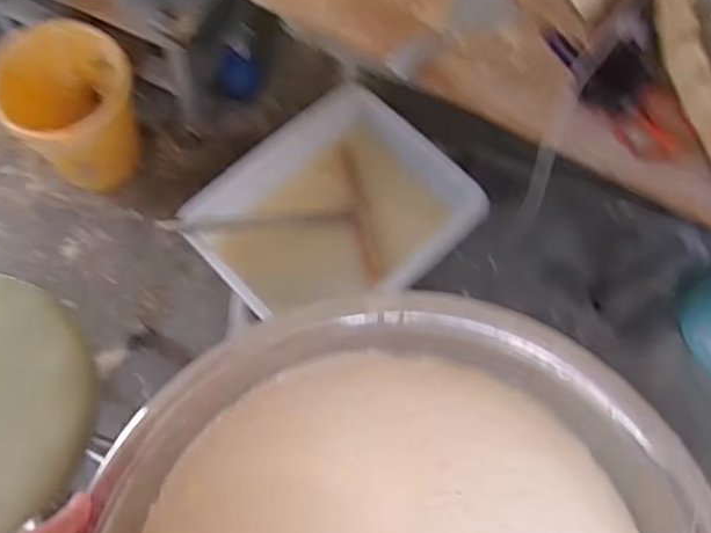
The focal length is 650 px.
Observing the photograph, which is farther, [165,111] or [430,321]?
[165,111]

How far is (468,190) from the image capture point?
3.065 feet

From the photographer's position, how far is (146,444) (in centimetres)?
53.4

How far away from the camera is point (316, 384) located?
2.093 ft

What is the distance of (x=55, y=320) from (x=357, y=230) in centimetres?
43.5

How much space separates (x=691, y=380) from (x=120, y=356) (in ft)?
3.565

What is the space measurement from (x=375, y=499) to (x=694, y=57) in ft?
1.626

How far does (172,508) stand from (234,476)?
6.4cm

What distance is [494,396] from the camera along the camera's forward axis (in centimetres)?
64.8

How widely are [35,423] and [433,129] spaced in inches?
36.88

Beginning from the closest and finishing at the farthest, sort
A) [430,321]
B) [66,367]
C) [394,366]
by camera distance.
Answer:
[430,321] → [394,366] → [66,367]

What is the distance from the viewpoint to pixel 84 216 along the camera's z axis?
1288 mm

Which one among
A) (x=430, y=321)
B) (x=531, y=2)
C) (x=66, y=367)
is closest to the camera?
(x=430, y=321)

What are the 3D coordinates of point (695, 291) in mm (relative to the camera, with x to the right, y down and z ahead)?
(614, 46, 1256)

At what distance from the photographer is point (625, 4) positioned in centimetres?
87.0

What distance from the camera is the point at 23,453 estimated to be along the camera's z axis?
73.3 centimetres

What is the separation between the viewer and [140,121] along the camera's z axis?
1.303 m

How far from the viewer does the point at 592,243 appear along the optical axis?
1383mm

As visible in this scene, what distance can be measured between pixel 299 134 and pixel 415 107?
0.460m

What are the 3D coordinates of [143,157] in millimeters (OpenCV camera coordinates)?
(-448, -231, 1339)

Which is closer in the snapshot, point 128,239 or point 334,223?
point 334,223

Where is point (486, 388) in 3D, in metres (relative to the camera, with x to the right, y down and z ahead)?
(0.126, 0.119, 0.649)

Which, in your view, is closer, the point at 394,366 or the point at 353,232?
the point at 394,366
